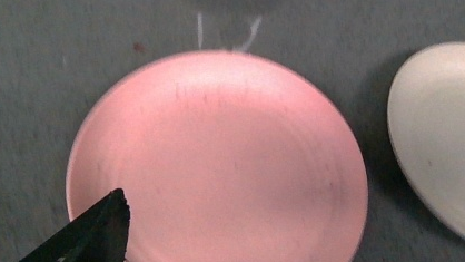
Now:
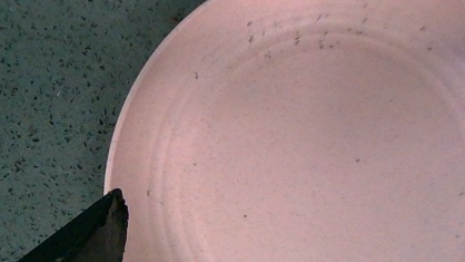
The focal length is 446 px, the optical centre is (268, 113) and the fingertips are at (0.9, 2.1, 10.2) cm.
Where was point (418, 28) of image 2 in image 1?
[279, 97]
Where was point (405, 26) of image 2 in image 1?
[271, 95]
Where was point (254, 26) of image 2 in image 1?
[179, 87]
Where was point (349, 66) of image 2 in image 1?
[237, 115]
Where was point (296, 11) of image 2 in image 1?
[205, 81]
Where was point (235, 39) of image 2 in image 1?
[166, 93]
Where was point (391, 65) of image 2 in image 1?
[263, 117]
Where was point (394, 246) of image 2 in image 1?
[258, 224]
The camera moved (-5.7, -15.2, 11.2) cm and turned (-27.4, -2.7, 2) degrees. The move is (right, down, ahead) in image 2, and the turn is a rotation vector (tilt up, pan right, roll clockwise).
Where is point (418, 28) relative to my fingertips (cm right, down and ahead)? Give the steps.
Same point in image 1: (279, 97)
Lens distortion: small
With the camera's turn undone = (279, 97) rotated by (27.4, 2.7, -2) degrees = (299, -140)
Parallax in y = -140 - 28 = -168 px
Pixels from centre = -140 - 113 = -253 px
Depth = (focal length * move down - pixels from centre * move ahead) / parallax = (446 * (-15.2) - (-253) * 11.2) / (-168) = (-6779.2 - (-2833.6)) / (-168) = -3945.6 / (-168) = 23.5 cm
Right of the camera = (x - centre x) * depth / focal length = (418 - 268) * 23.5 / 446 = 7.9 cm
Down from the camera = (y - centre y) * depth / focal length = (28 - 113) * 23.5 / 446 = -4.5 cm
From the fingertips = (right, down, depth) - fingertips = (7.9, -4.5, 23.5) - (0.9, 2.1, 10.2) = (7.0, -6.6, 13.3) cm
Is that point where the fingertips would close? no
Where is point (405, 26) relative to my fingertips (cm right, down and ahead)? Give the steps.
Same point in image 1: (271, 95)
Lens distortion: small
With the camera's turn undone = (271, 95) rotated by (27.4, 2.7, -2) degrees = (290, -142)
Parallax in y = -142 - 26 = -168 px
Pixels from centre = -142 - 113 = -255 px
Depth = (focal length * move down - pixels from centre * move ahead) / parallax = (446 * (-15.2) - (-255) * 11.2) / (-168) = (-6779.2 - (-2856)) / (-168) = -3923.2 / (-168) = 23.4 cm
Right of the camera = (x - centre x) * depth / focal length = (405 - 268) * 23.4 / 446 = 7.2 cm
Down from the camera = (y - centre y) * depth / focal length = (26 - 113) * 23.4 / 446 = -4.6 cm
From the fingertips = (right, down, depth) - fingertips = (7.2, -4.6, 23.4) - (0.9, 2.1, 10.2) = (6.3, -6.7, 13.2) cm
Is that point where the fingertips would close? no
